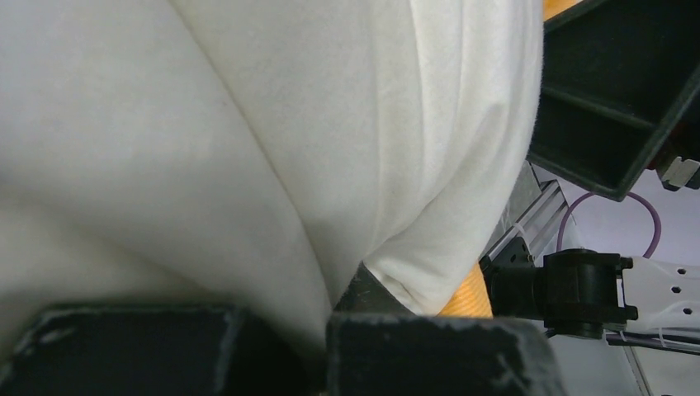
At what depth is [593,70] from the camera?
4.65 inches

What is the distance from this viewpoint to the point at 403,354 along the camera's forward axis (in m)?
0.03

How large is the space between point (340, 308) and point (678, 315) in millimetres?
382

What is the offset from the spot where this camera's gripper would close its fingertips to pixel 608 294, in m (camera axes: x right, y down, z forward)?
(0.258, 0.074, 0.192)

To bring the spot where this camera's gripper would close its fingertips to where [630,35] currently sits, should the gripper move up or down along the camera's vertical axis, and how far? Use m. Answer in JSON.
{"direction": "up", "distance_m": 0.068}

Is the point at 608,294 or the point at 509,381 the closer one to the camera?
the point at 509,381

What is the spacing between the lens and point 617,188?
0.12 meters

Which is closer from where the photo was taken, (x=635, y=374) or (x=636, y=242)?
(x=636, y=242)

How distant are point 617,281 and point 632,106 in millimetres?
304

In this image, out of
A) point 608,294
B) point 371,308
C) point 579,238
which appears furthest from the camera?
point 579,238

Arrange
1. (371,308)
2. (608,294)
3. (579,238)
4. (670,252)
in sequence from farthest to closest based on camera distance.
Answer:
1. (579,238)
2. (670,252)
3. (608,294)
4. (371,308)

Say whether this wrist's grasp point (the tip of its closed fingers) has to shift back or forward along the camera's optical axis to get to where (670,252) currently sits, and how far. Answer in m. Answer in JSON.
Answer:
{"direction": "forward", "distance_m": 0.411}

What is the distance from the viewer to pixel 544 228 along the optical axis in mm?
586

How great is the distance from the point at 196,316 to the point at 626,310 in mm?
414

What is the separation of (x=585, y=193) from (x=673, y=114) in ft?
2.00

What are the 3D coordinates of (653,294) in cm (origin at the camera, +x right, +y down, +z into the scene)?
(27.9, 8.7, 32.2)

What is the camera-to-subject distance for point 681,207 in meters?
0.53

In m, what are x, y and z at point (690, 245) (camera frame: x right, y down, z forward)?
(0.521, 0.069, 0.538)

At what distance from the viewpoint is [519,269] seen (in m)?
0.44

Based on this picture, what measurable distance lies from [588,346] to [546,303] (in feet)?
1.05

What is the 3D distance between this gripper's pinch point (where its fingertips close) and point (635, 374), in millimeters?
835

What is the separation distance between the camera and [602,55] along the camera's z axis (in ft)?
0.38

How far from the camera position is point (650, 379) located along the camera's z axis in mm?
669

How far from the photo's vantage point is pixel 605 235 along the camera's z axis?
62.2cm

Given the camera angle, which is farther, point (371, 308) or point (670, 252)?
point (670, 252)

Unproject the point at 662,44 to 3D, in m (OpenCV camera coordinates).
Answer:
(0.094, -0.047, 0.105)
